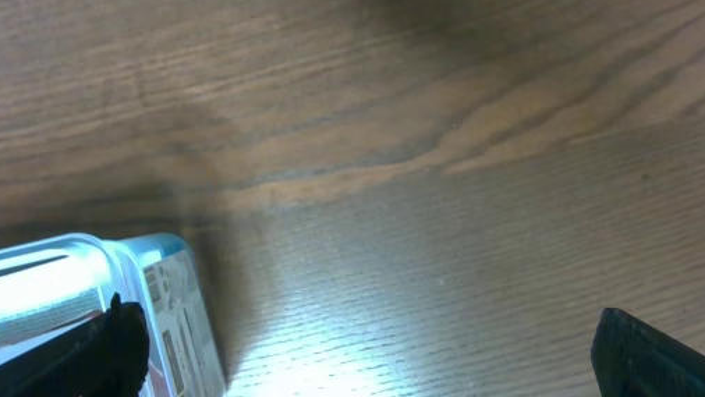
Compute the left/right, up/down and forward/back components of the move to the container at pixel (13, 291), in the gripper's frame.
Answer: Left 174 millimetres, down 70 millimetres, forward 102 millimetres.
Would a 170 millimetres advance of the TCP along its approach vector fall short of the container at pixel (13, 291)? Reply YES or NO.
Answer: NO.
